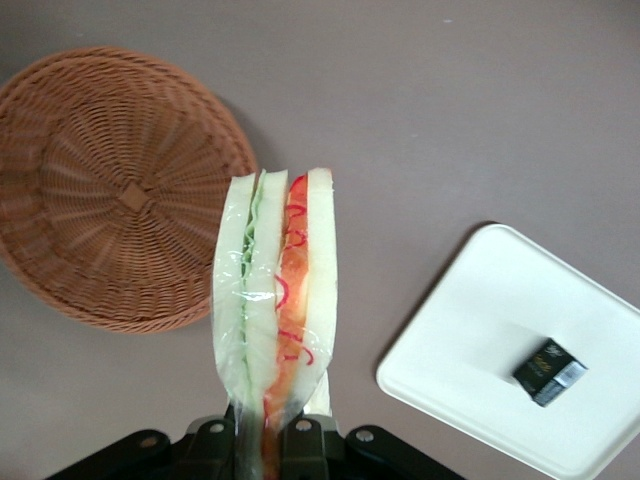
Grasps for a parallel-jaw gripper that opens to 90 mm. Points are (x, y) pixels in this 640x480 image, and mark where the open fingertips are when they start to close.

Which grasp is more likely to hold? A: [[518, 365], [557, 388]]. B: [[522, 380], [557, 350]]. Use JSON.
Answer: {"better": "A", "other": "too_narrow"}

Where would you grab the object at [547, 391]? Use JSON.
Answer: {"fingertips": [[524, 395], [575, 350]]}

